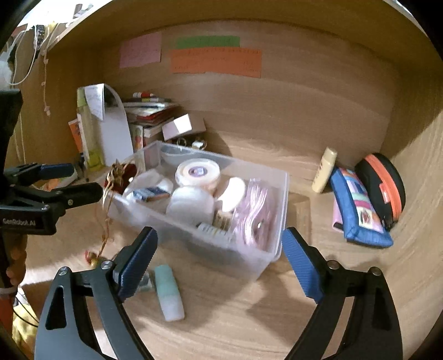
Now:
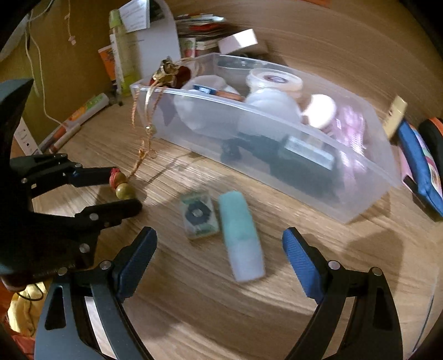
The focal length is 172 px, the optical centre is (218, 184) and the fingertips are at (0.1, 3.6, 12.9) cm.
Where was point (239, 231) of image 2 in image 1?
[167, 290]
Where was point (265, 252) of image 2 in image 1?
[185, 303]
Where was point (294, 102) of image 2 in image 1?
[207, 195]
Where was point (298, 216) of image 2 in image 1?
[212, 279]
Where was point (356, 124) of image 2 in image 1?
[256, 205]
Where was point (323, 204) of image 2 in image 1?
[230, 270]
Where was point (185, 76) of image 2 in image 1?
[130, 173]
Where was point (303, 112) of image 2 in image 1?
[219, 197]
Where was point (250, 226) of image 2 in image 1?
[174, 287]
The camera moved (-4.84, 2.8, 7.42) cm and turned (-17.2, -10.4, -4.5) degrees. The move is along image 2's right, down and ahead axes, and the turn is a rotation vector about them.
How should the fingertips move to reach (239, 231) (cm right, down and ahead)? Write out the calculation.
Match in image 1: (167, 290)
Lens distortion: too large to triangulate
Depth ≈ 11.8 cm
Right of the camera = (x - centre x) * depth / focal length = (239 - 218) * 11.8 / 172 = 1.4 cm
Down from the camera = (y - centre y) * depth / focal length = (231 - 184) * 11.8 / 172 = 3.2 cm
From the fingertips = (right, down, depth) - fingertips = (1.4, 3.2, 11.8) - (0.1, 3.6, 12.9) = (1.3, -0.4, -1.1) cm
Would the fingertips close on that exact spot? yes
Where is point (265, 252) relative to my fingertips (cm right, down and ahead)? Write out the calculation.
Match in image 1: (185, 303)
Lens distortion: too large to triangulate
Depth ≈ 12.0 cm
Right of the camera ≈ 3.5 cm
Down from the camera ≈ 5.2 cm
From the fingertips = (right, down, depth) - fingertips = (3.5, 5.2, 12.0) - (0.1, 3.6, 12.9) = (3.4, 1.6, -0.9) cm
Would the fingertips close on that exact spot? maybe
